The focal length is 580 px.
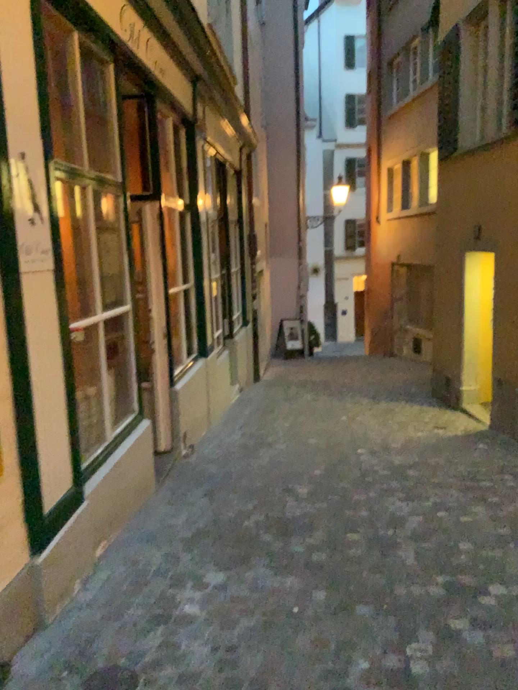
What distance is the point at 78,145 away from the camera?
2.68 meters

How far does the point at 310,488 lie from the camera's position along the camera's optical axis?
4.18m

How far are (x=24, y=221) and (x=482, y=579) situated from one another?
261 centimetres

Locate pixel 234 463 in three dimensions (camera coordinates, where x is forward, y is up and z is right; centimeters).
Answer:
(474, -104, -19)

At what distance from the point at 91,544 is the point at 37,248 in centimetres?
149

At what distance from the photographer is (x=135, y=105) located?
14.7 feet

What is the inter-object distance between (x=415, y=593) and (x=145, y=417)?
2.56 metres

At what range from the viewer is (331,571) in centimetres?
287

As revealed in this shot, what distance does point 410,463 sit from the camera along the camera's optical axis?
4.73 metres

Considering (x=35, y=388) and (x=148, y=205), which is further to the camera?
(x=148, y=205)

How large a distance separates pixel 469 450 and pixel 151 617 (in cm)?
344

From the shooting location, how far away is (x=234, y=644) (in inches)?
87.9

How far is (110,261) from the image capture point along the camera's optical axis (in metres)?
3.61

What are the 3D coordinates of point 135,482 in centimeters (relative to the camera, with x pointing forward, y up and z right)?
(369, -93, -79)

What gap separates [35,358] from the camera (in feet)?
7.54

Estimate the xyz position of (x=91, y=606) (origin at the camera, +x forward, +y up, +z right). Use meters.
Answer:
(2.46, -1.15, -0.71)

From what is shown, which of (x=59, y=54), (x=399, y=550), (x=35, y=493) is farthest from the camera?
(x=399, y=550)

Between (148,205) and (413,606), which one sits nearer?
(413,606)

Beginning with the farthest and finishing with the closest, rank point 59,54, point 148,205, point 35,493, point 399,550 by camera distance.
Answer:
point 148,205 > point 399,550 > point 59,54 > point 35,493

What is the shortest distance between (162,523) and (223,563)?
0.68 m

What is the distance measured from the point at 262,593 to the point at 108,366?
160 centimetres

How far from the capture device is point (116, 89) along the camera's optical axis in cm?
372
